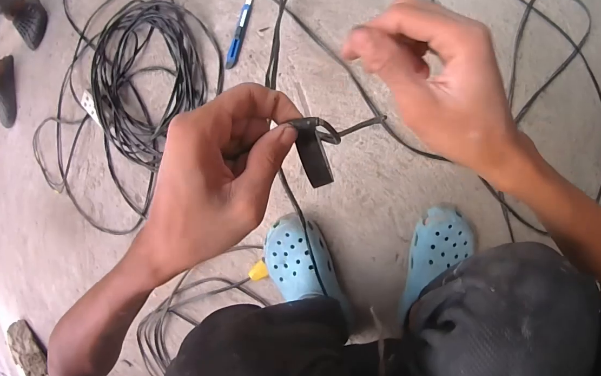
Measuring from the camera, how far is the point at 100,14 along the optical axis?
1.993ft

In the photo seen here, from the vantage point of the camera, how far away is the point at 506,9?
458 millimetres

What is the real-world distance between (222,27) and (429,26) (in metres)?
0.503

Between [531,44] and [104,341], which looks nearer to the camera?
[104,341]

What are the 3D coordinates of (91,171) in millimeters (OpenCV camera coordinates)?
(-502, -38, 683)

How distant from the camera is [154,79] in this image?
610 mm

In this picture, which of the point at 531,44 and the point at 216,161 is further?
the point at 531,44

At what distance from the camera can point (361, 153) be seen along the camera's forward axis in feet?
1.844

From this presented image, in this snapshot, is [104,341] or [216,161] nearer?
[216,161]

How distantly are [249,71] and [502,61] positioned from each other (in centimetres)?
45.7

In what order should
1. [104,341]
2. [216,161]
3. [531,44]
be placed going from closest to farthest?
[216,161] → [104,341] → [531,44]

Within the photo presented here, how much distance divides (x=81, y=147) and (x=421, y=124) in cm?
78.2

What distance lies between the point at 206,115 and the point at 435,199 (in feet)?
1.555

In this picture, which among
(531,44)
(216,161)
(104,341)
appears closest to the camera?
(216,161)

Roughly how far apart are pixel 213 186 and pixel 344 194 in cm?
41.5

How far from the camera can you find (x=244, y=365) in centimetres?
16.7

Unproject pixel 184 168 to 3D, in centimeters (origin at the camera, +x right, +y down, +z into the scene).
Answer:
(-6.4, -1.1, 17.6)

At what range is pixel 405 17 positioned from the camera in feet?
0.540

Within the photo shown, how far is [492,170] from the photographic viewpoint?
0.181 m

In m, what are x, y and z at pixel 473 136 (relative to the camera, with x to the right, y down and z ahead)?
(0.099, -0.030, 0.173)

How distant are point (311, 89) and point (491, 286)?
18.37 inches

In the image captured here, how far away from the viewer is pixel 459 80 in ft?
0.534

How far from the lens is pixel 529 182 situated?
182 mm
